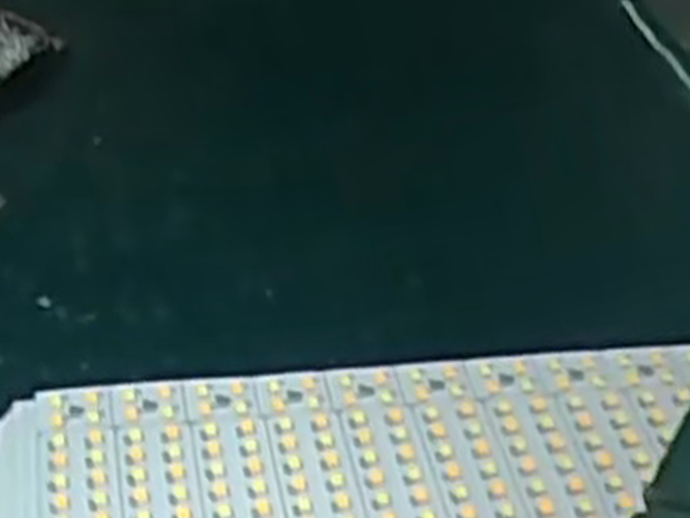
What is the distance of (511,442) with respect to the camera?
1.021 feet

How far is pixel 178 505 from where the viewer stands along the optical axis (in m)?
0.287

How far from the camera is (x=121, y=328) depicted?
377 mm

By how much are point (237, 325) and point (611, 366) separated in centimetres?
10.8

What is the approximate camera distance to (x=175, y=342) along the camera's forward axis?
374 mm

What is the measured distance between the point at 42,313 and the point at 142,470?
0.098 metres

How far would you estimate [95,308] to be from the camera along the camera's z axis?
38.1 centimetres

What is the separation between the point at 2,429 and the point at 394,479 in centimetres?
9.9

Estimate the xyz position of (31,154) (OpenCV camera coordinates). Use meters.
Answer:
(-0.104, -0.035, 0.430)

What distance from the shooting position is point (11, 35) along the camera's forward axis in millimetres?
464

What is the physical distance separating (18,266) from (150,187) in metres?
0.059

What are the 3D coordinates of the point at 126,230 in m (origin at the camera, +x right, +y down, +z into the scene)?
(-0.069, -0.009, 0.409)

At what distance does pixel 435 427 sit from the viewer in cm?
31.4

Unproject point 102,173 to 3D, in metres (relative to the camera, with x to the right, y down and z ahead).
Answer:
(-0.080, -0.028, 0.430)

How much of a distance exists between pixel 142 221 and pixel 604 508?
182mm

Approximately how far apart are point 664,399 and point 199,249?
0.496 ft

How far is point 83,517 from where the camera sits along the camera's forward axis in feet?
0.923

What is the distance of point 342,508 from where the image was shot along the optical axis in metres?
0.290
